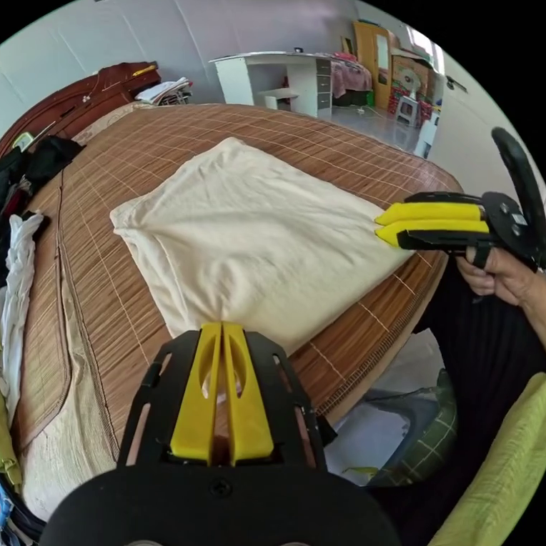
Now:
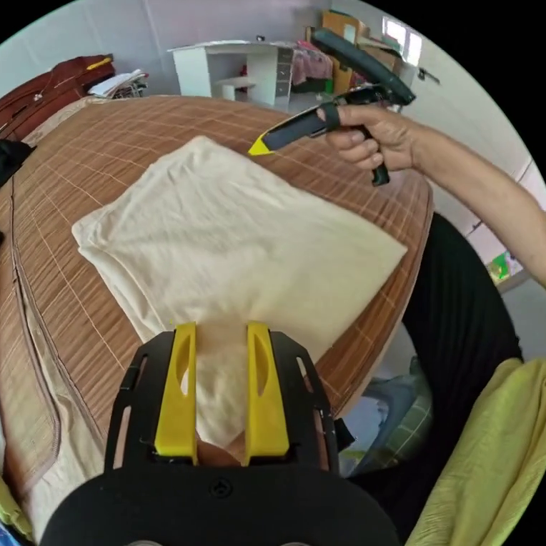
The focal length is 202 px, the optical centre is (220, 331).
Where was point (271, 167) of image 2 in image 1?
[299, 165]
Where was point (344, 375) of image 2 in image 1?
[351, 356]
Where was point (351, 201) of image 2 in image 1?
[373, 195]
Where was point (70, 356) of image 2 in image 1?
[92, 320]
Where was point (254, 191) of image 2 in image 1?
[276, 183]
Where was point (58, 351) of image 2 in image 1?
[83, 316]
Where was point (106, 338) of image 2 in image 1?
[126, 305]
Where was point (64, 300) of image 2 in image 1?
[96, 274]
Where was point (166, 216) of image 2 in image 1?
[194, 204]
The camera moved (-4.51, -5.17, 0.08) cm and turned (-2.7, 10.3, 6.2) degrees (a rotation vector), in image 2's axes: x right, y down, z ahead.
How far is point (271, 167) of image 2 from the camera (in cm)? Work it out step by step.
Same point in image 1: (299, 165)
Lens distortion: too large to triangulate
Depth ≈ 38.1 cm
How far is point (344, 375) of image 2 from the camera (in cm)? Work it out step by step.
Same point in image 1: (351, 356)
Lens distortion: too large to triangulate
Depth ≈ 22.6 cm
